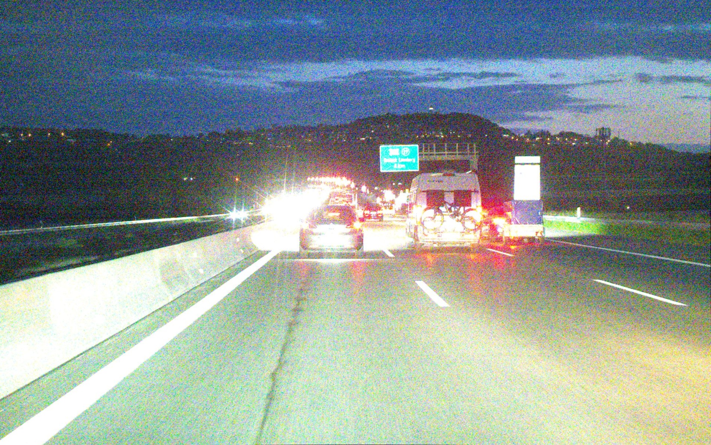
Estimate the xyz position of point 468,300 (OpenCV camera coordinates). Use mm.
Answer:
(1763, 1251, 19370)

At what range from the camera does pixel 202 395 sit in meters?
10.0

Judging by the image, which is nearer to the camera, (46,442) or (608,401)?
(46,442)

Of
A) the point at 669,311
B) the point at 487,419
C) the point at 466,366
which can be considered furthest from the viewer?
the point at 669,311

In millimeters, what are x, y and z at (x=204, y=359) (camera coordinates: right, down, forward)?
(-1445, 1357, 12297)

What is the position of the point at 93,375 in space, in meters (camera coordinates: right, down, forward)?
(-2.26, 1.36, 11.08)

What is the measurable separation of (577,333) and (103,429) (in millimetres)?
7486

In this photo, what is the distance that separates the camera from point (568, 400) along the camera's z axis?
32.4ft

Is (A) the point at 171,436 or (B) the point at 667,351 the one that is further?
(B) the point at 667,351

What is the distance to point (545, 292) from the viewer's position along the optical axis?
21.0 m

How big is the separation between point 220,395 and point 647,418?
3325 millimetres

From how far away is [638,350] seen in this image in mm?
13017

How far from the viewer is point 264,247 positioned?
38745 millimetres

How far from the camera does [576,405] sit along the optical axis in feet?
31.4

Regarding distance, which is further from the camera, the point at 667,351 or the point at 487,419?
the point at 667,351

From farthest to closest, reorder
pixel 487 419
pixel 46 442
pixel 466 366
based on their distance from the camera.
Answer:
pixel 466 366
pixel 487 419
pixel 46 442

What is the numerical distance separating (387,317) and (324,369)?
17.4ft

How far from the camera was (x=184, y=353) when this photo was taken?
41.7 ft

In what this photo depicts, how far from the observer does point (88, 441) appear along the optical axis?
8119mm

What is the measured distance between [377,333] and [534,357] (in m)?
2.79

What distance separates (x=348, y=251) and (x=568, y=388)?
2346cm

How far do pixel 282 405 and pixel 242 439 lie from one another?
4.51 ft

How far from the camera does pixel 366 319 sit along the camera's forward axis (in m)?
16.6
